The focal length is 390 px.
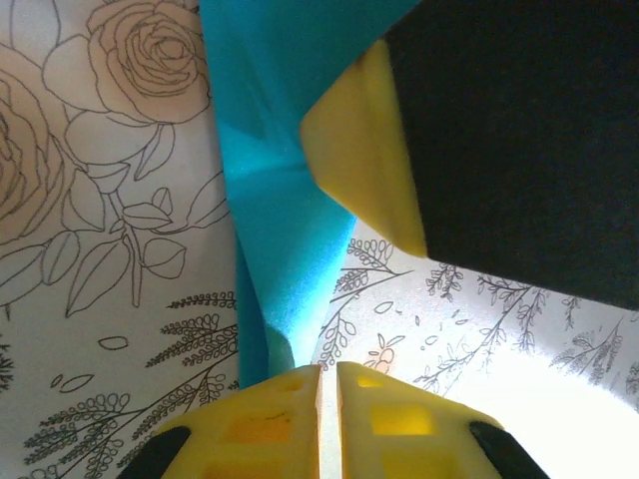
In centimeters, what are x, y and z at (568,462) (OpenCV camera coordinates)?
(11.2, 10.1, 17.5)

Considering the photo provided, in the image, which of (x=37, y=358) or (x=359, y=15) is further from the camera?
(x=359, y=15)

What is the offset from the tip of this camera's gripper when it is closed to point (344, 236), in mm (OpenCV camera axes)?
(4, -35, 9)

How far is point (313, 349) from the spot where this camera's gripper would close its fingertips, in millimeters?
13

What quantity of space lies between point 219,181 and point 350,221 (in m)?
0.035

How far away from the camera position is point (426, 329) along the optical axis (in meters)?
0.125

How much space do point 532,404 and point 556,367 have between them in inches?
0.76

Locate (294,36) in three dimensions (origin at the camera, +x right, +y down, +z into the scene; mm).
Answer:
(-7, -49, 93)

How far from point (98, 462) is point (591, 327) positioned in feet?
0.627

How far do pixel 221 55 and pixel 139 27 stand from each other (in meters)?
0.017

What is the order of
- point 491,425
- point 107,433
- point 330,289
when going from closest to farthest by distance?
point 491,425
point 107,433
point 330,289

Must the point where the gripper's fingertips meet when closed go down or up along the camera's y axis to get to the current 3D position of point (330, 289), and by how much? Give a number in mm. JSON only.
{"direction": "up", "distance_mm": 21}

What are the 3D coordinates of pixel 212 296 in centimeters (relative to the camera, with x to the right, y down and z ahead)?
(-2.6, 1.3, 9.1)

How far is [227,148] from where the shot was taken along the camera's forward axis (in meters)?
0.089

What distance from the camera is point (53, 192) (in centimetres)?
7.5

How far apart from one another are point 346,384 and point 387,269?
44 mm

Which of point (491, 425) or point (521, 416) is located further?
point (521, 416)

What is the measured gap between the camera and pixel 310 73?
0.314 ft

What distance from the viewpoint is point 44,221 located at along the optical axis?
0.245 feet

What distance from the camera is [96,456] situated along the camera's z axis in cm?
8.3

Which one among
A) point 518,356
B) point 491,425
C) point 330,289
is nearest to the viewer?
point 491,425

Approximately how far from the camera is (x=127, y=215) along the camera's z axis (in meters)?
0.081

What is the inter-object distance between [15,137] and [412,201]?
0.073 metres

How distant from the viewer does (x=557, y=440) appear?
0.552 ft

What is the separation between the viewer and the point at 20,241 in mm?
73

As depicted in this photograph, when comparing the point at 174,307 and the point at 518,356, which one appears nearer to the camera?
the point at 174,307

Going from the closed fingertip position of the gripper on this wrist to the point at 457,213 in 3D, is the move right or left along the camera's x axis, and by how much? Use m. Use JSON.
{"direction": "right", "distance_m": 0.019}
